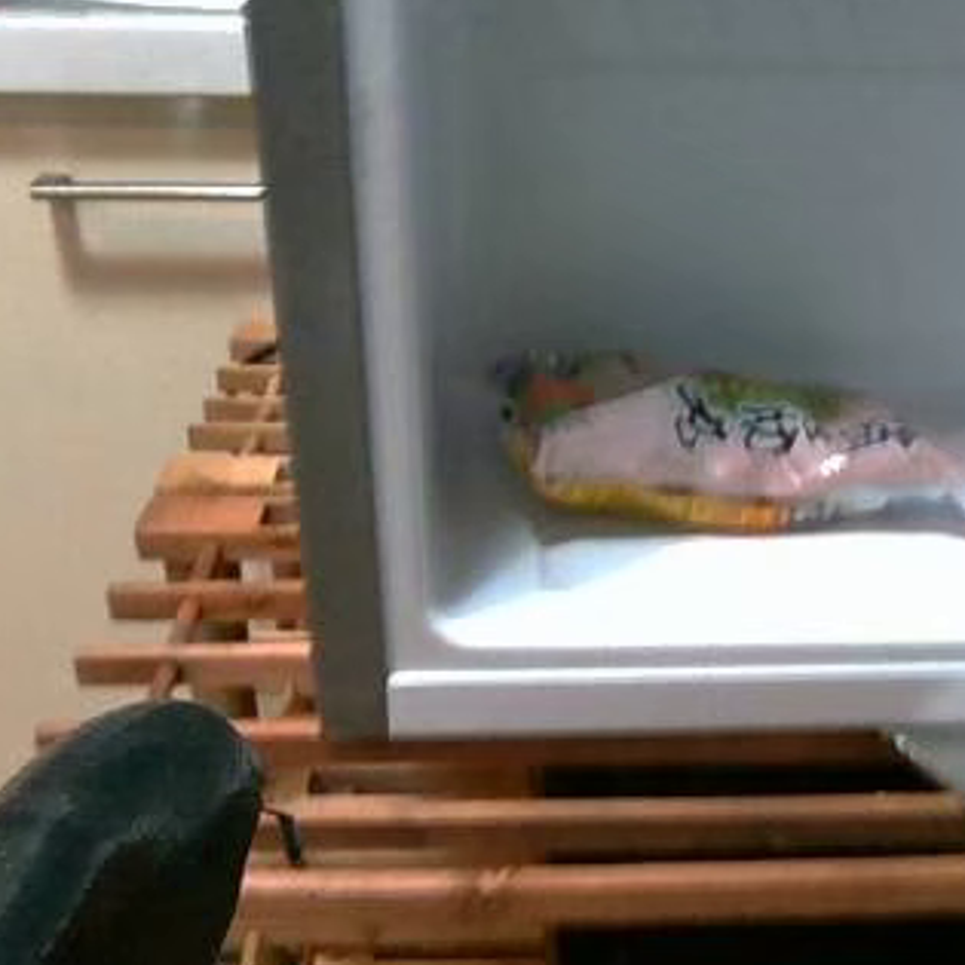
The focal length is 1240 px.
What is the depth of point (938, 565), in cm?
43.1
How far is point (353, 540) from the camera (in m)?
0.362
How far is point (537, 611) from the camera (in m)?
0.401
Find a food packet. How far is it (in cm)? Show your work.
Location: (712, 451)
Opposite edges: (506, 417), (955, 482)
Size in pixels = sqrt((955 - 506)^2 + (482 - 417)^2) = 454 px
Physical size ≈ 16.4 cm
Depth = focal length * physical size / size in pixels = 1240 * 16.4 / 454 = 44.8 cm
